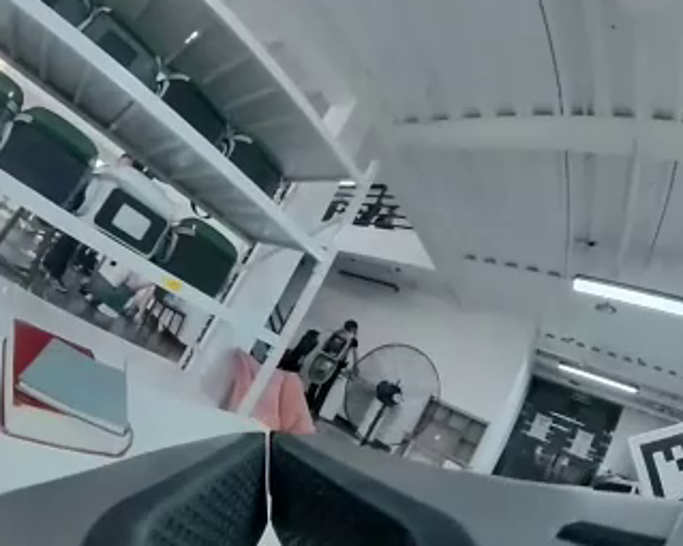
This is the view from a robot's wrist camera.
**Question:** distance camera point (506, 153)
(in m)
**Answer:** About 2.444 meters

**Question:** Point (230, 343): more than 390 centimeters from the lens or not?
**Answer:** No

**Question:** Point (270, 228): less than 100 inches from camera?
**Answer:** Yes

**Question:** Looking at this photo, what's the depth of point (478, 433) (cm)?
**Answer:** About 440.4 centimeters

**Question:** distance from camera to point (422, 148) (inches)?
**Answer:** About 102.3 inches

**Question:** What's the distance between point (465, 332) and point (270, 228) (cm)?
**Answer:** About 436.3 centimeters

